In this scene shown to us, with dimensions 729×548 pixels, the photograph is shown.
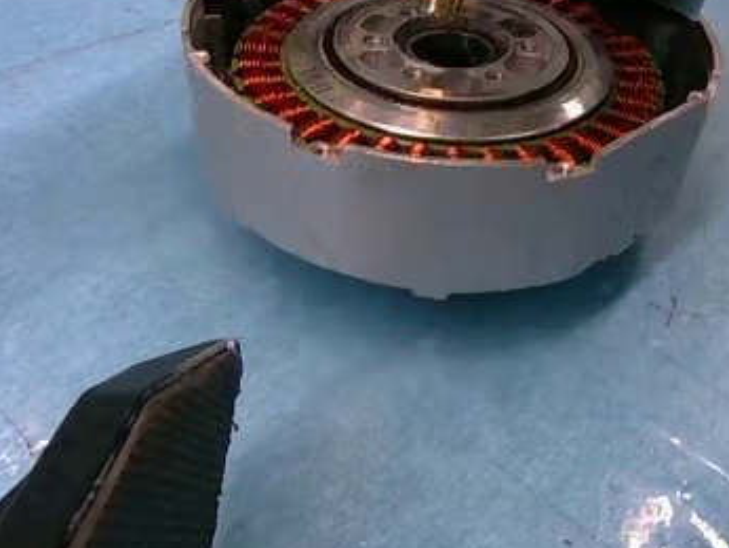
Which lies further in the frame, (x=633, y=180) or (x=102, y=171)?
(x=102, y=171)

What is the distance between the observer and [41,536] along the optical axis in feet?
0.22

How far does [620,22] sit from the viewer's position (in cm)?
15.3

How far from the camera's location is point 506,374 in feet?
0.41

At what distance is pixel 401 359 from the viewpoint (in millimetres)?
128

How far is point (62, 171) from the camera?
161mm

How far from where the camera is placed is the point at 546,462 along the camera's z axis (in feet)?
0.38

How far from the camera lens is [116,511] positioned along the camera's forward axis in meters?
0.07

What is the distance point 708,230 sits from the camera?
14.8 centimetres

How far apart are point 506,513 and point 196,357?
0.155 ft

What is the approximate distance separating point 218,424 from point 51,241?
6.7 centimetres

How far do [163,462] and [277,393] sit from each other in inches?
1.72

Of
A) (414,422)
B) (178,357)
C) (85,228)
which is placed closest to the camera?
(178,357)

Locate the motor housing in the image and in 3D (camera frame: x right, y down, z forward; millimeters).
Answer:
(435,165), at (9, -15, 111)

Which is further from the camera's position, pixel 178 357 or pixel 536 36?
pixel 536 36

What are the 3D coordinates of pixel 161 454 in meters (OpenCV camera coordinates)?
(-0.019, 0.017, 0.080)

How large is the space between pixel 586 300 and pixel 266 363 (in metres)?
0.05

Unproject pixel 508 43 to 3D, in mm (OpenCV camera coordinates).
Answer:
(25, -40, 140)
